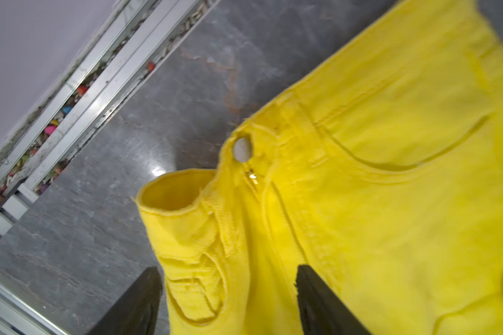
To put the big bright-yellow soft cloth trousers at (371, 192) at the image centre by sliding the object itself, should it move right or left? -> left
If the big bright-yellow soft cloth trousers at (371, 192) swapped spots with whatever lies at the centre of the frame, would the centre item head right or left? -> right
